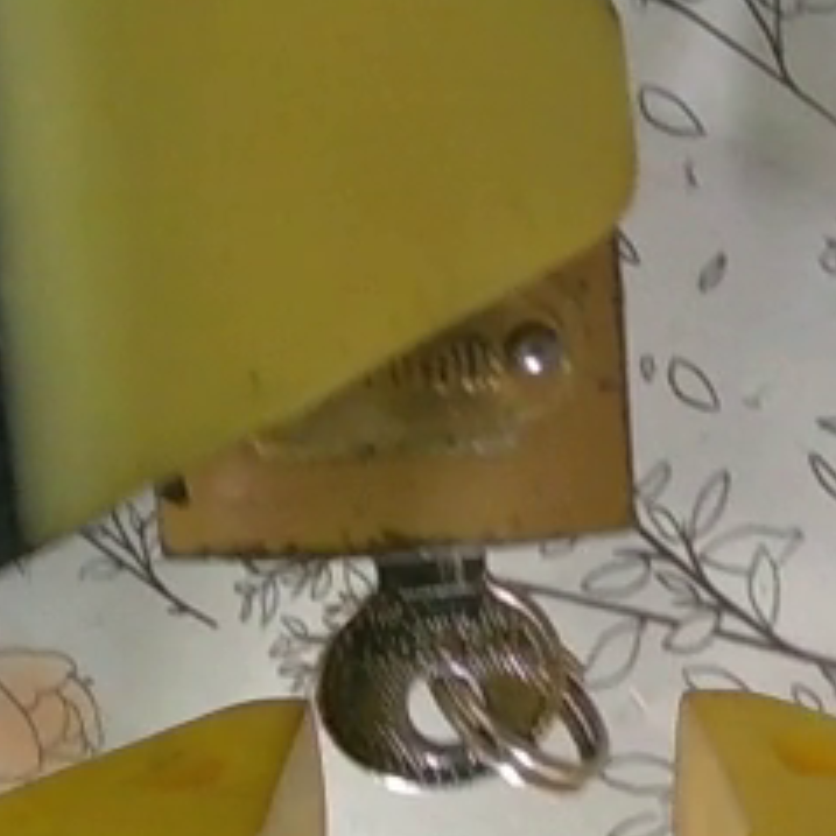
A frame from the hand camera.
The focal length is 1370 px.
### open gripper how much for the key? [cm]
1.7

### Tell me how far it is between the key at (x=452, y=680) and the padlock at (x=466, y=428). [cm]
1.7

